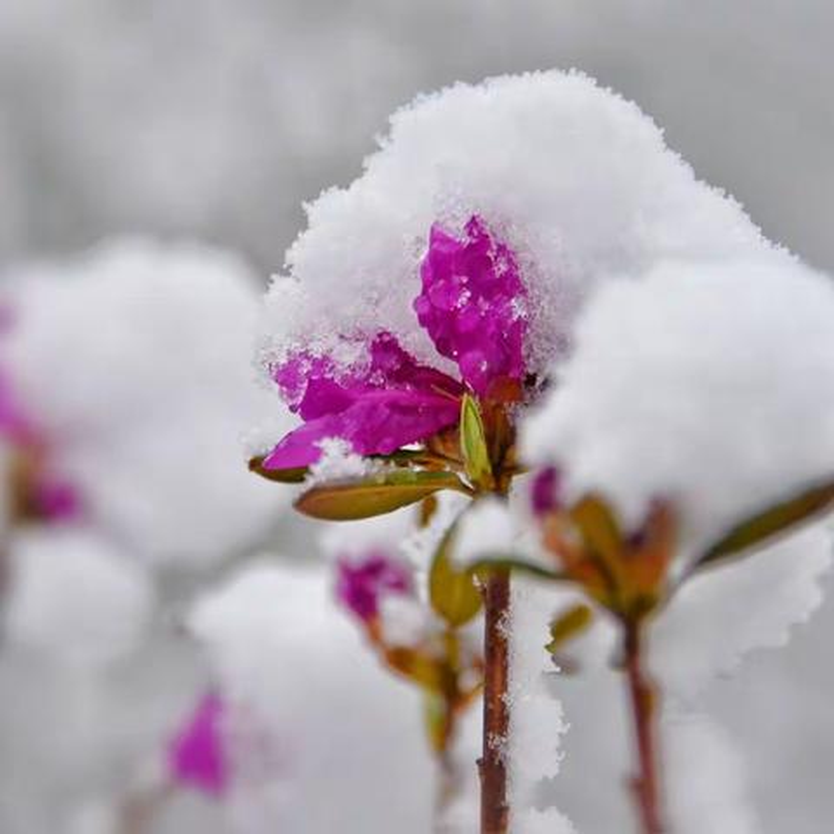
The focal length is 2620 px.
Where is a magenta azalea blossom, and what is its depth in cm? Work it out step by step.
Pixel: (405, 384)
Endpoints: (266, 468), (516, 277)
Span in pixels = sqrt((516 - 266)^2 + (468 - 277)^2) = 315 px
Actual span: about 3.2 cm
Depth = focal length * actual span / span in pixels = 2620 * 3.2 / 315 = 26.6 cm
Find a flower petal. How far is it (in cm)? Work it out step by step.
Pixel: (369, 426)
Endpoints: (264, 459), (459, 403)
Span in pixels = sqrt((459 - 264)^2 + (459 - 403)^2) = 203 px
Actual span: about 2.0 cm
Depth = focal length * actual span / span in pixels = 2620 * 2.0 / 203 = 25.8 cm
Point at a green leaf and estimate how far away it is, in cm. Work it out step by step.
Pixel: (374, 494)
Endpoints: (296, 508), (459, 480)
Span in pixels = sqrt((459 - 296)^2 + (508 - 480)^2) = 165 px
Actual span: about 1.7 cm
Depth = focal length * actual span / span in pixels = 2620 * 1.7 / 165 = 27.0 cm
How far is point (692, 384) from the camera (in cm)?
21.5
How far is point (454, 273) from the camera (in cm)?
26.1
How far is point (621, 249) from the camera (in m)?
0.256
